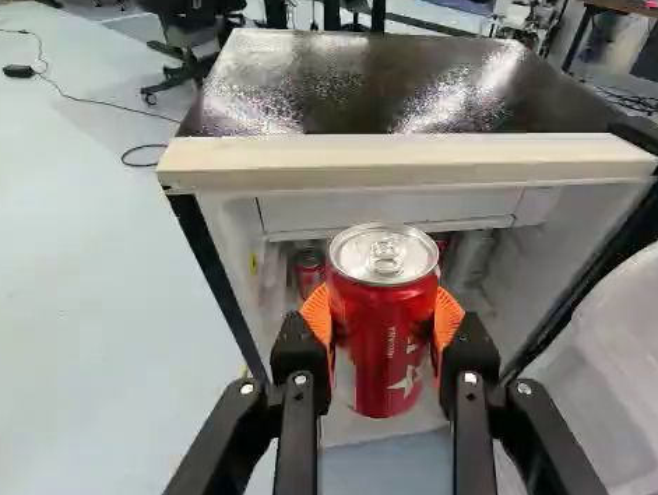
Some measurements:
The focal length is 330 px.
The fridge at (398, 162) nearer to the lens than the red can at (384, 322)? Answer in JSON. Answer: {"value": false}
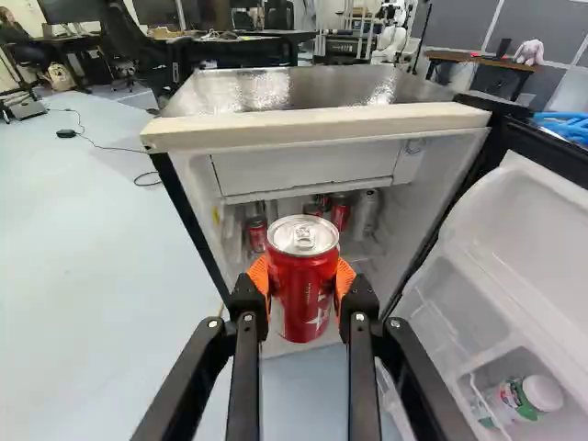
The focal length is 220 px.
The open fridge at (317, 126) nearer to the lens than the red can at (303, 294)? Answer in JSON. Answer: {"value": false}
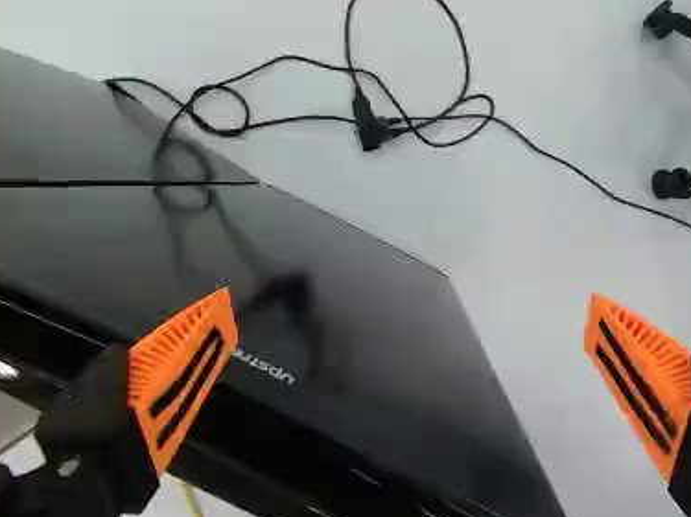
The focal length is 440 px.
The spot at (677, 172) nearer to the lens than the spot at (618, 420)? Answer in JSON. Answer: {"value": true}
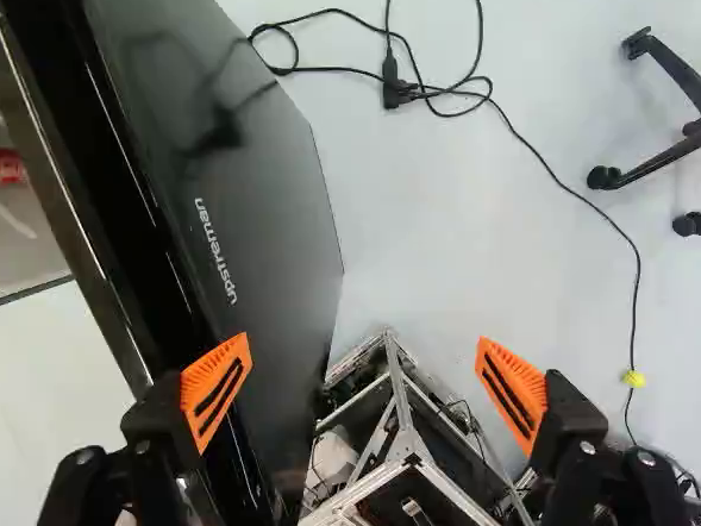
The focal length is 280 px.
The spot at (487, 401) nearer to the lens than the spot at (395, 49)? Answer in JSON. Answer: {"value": false}
